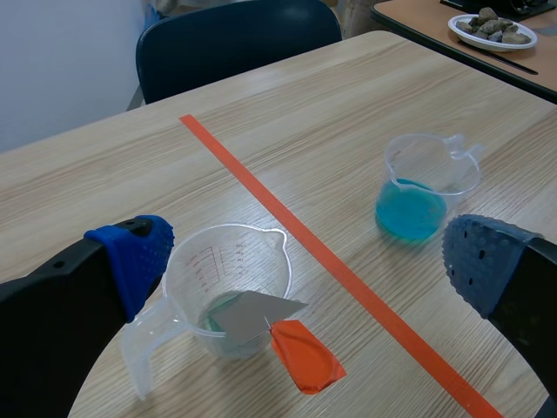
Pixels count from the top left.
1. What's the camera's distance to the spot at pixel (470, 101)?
about 589 millimetres
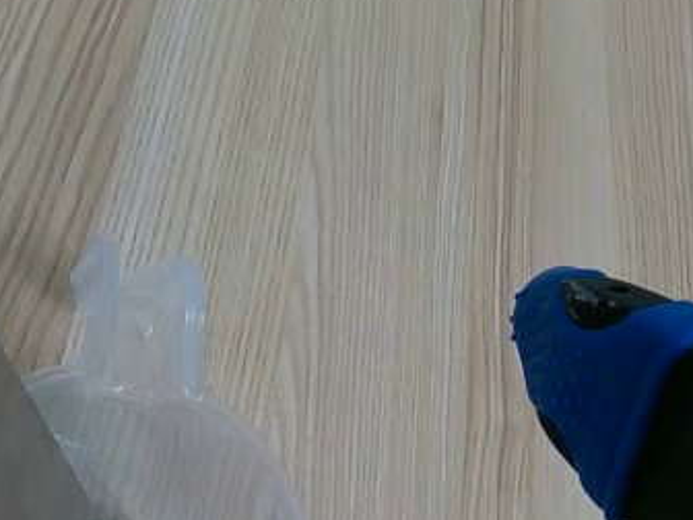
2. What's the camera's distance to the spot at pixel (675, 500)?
about 89 millimetres
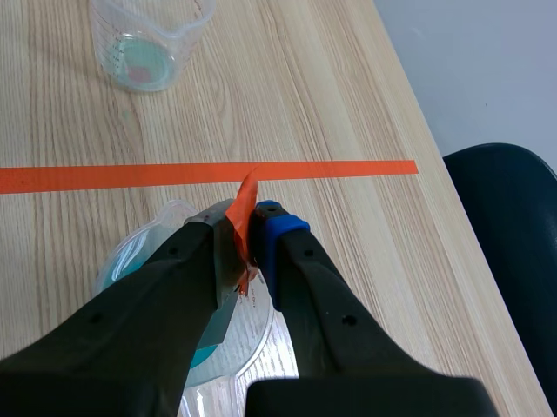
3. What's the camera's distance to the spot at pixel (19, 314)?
about 214 millimetres
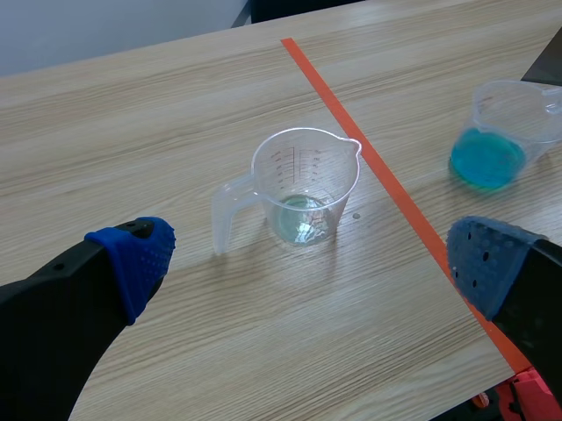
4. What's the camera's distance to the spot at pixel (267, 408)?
about 274 millimetres
